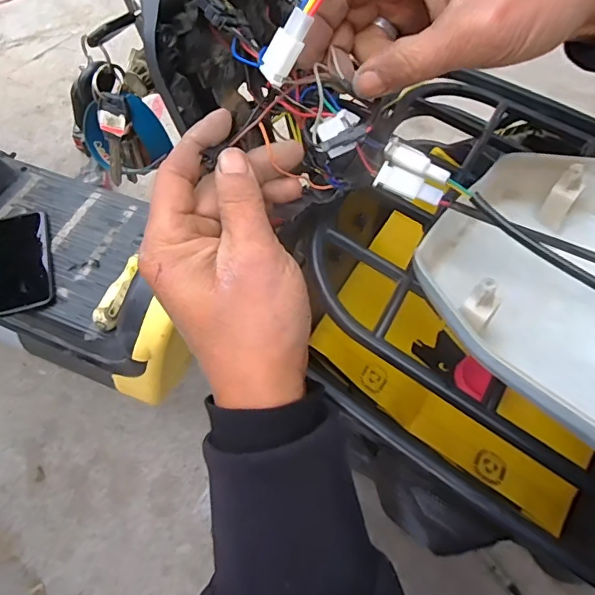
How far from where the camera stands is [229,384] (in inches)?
8.66

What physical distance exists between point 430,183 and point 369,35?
3.55 inches

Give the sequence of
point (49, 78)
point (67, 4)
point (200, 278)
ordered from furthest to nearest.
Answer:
point (67, 4) > point (49, 78) > point (200, 278)

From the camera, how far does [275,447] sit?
0.705 feet

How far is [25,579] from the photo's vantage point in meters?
0.705

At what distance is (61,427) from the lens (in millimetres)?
818

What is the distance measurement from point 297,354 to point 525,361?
0.432 feet

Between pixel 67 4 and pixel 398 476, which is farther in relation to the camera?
pixel 67 4

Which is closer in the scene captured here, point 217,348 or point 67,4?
point 217,348

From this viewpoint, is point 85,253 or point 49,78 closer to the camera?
point 85,253

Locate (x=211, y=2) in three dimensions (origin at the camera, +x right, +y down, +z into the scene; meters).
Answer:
(-0.046, -0.162, 0.234)

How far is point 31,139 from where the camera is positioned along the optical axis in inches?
44.53

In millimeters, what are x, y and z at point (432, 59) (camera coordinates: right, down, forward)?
(61, -114, 226)

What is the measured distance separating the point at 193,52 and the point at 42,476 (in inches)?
29.54

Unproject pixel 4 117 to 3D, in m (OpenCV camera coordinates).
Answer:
(-0.849, -0.518, 1.175)

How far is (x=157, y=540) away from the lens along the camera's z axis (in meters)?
0.767

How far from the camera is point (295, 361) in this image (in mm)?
224

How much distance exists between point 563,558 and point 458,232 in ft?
0.549

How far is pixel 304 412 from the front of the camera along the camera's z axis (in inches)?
9.30

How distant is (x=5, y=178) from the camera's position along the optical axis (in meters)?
0.659

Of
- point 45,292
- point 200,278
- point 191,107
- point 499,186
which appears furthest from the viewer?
point 45,292

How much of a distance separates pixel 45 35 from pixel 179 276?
169.1cm
